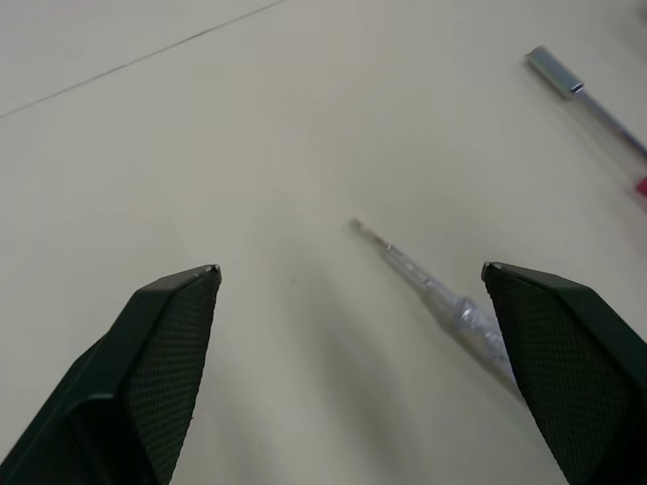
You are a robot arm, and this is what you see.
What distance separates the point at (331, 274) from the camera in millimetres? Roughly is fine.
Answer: 172
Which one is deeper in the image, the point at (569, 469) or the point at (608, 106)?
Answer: point at (608, 106)
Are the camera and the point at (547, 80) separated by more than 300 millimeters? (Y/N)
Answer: N
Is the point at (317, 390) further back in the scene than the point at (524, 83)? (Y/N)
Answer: N
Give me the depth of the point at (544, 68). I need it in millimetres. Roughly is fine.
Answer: 208
